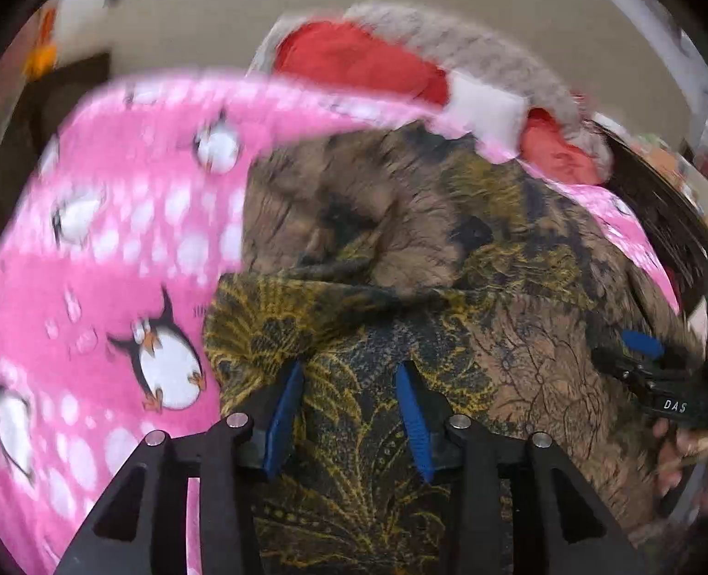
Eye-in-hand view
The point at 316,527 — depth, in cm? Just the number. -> 7.0
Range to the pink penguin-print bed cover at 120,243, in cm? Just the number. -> 12.0
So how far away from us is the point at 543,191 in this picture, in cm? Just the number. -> 21.4
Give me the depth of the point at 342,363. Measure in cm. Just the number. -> 11.0
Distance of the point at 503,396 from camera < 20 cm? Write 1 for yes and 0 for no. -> 1
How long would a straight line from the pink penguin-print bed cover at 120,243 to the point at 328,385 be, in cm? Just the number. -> 14.1
